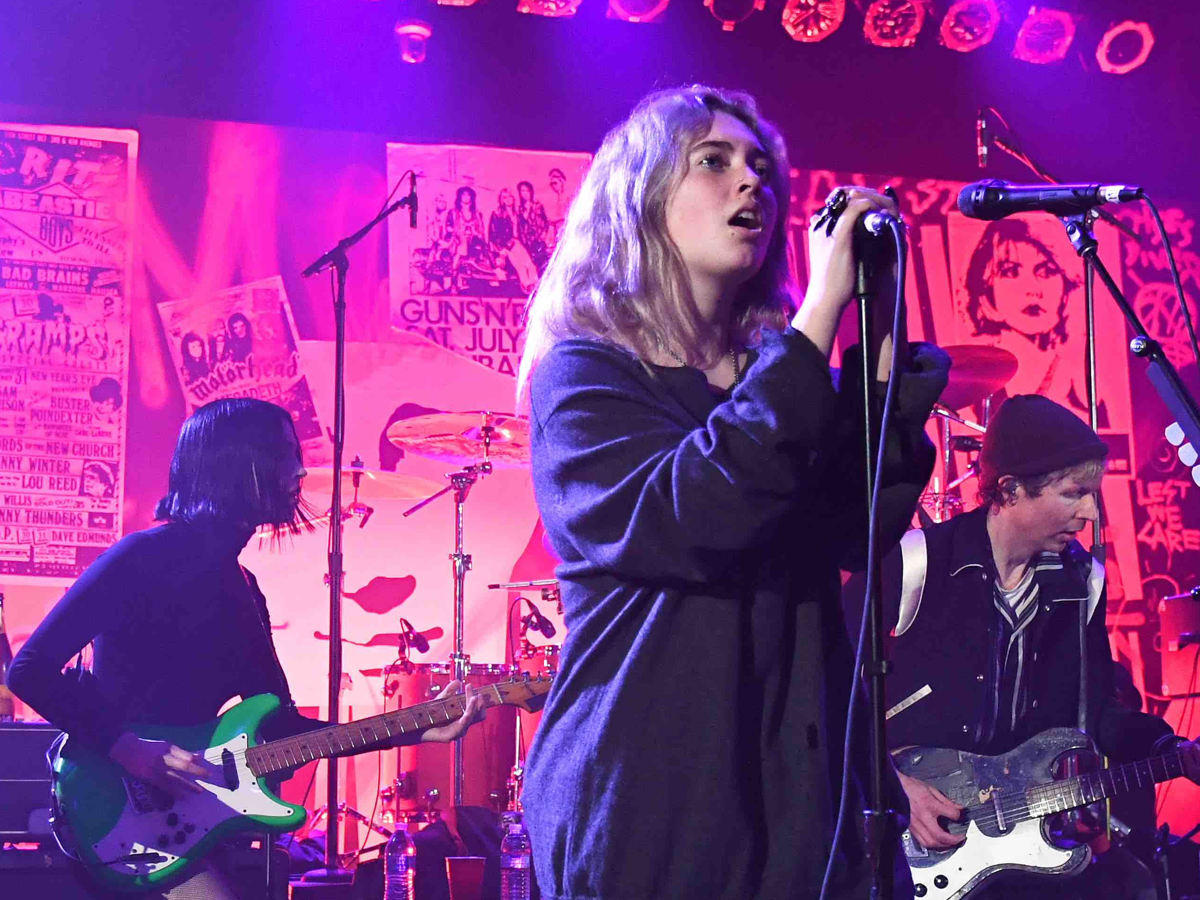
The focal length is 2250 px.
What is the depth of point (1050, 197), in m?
2.695
